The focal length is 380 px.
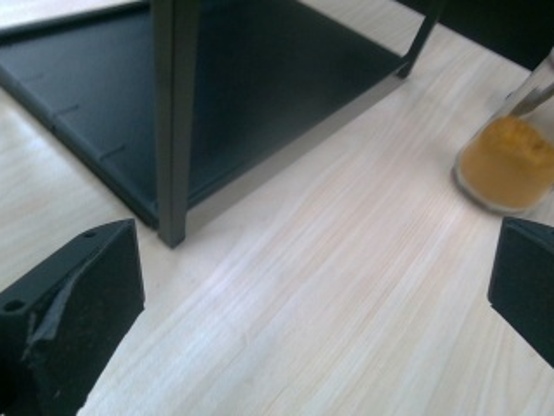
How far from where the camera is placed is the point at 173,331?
0.178 metres

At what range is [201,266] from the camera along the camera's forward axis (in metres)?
0.203

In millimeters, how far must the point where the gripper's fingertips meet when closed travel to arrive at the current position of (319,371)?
98

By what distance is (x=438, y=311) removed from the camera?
21.4 centimetres

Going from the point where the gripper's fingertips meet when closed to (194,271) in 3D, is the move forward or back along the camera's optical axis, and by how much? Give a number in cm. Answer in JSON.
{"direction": "forward", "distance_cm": 8.6}

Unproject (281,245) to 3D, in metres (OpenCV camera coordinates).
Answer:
(0.003, 0.022, 0.221)

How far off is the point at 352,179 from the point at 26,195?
203 mm

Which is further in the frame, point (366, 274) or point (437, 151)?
point (437, 151)

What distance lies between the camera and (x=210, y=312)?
0.187 m

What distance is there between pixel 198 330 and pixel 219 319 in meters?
0.011

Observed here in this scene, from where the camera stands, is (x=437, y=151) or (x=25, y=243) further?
(x=437, y=151)

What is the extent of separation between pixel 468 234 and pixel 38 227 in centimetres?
26.5

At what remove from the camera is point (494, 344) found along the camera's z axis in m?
0.208

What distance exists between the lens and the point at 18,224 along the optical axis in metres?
0.197

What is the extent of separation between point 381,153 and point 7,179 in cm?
24.9

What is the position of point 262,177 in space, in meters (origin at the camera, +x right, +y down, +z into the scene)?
(-0.010, -0.020, 0.252)

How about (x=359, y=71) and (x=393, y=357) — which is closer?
(x=393, y=357)

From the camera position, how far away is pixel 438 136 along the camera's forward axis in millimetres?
325

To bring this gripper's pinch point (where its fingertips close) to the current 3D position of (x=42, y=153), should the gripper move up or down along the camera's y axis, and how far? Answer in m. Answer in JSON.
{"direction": "up", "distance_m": 0.041}

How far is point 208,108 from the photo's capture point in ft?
0.857

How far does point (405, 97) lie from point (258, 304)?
0.854 feet

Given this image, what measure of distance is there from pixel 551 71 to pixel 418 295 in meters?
0.152

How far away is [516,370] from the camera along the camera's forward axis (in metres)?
0.200

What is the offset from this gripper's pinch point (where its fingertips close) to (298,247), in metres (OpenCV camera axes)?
(0.003, 0.015, 0.109)

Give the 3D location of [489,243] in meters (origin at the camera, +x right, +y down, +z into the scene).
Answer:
(0.146, 0.024, 0.257)
